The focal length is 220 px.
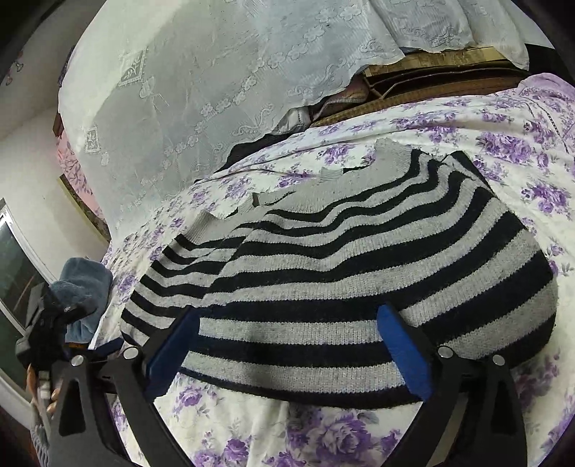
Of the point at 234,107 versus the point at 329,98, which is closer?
the point at 329,98

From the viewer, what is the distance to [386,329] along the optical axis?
9.2 centimetres

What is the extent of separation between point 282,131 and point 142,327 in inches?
22.31

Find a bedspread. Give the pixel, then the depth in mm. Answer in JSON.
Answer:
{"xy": [449, 122], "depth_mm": 184}

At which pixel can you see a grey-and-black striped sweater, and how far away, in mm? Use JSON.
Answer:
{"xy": [341, 280], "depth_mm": 132}

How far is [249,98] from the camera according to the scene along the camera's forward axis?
1.688 ft

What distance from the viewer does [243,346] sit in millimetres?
130

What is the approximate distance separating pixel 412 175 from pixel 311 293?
138 millimetres

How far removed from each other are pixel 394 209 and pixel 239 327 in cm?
14.0

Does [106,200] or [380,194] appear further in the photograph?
[106,200]

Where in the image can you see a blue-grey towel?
(84, 287)

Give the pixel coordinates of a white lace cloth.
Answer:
(201,90)

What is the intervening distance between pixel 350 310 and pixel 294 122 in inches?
21.82

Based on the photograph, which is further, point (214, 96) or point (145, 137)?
point (145, 137)

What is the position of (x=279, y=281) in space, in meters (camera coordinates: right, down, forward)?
(-0.007, 0.026, 0.154)

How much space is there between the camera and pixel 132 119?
1.931 ft

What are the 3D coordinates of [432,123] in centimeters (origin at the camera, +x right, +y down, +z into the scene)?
(18.0, -15.1, 20.2)

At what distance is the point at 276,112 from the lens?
52.3 centimetres

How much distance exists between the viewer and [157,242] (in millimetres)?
466

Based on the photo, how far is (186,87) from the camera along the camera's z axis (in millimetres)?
509

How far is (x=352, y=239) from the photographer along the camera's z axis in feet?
0.501
